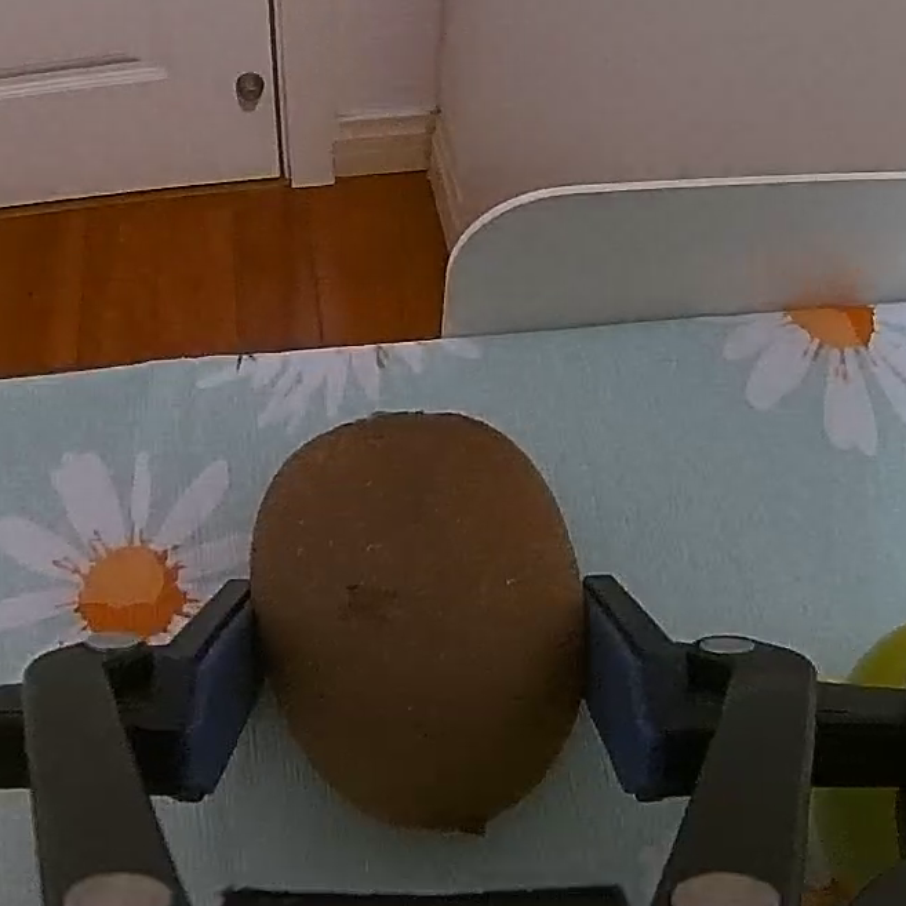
Edge to edge, how wide is the brown kiwi at [417, 582] (cm)? Round it. Answer: approximately 4 cm
